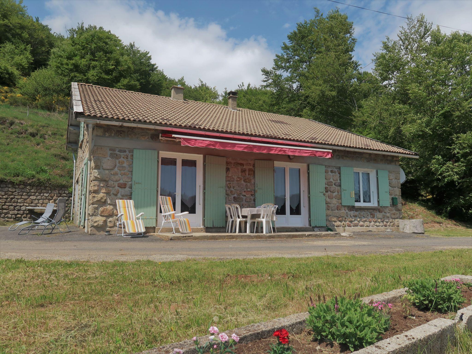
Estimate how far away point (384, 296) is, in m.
2.47
